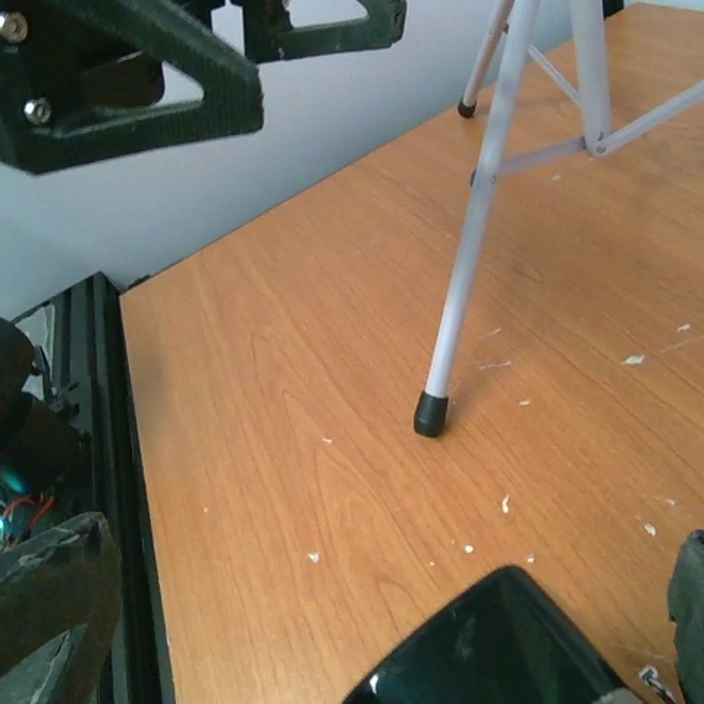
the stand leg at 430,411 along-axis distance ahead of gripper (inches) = 8.8
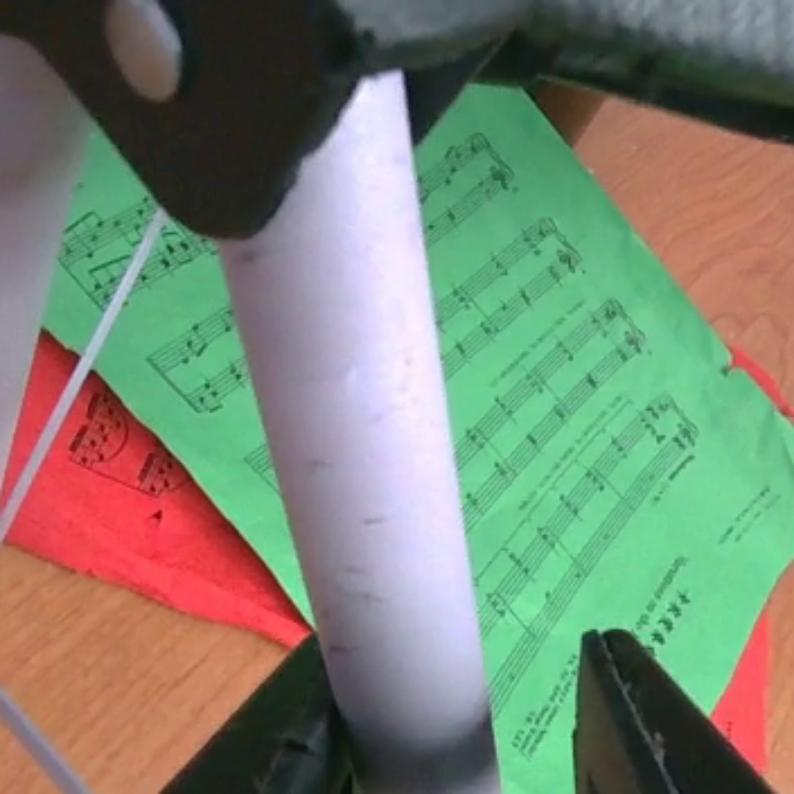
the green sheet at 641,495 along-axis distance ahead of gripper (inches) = 8.6
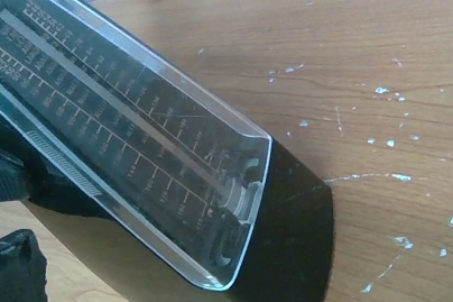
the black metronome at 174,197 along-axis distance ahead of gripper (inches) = 2.4
